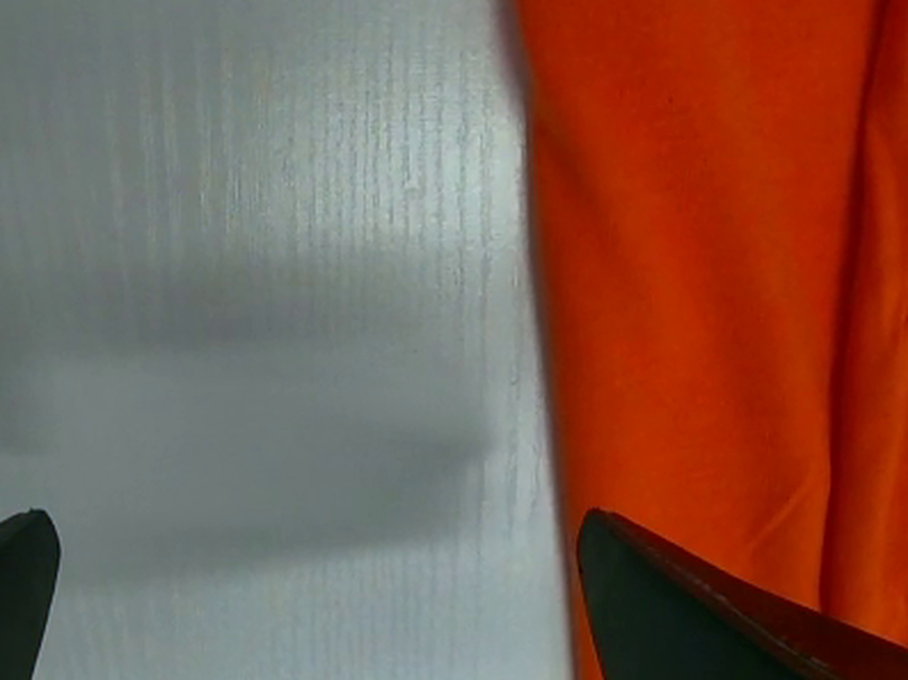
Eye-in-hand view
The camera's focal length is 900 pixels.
The orange cloth at (x=776, y=209): still ahead of the fingertips after they advance 0.02 metres in the direction they face? (yes/no) Yes.
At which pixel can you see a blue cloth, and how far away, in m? I'd need a view that shows the blue cloth, and this one doesn't.
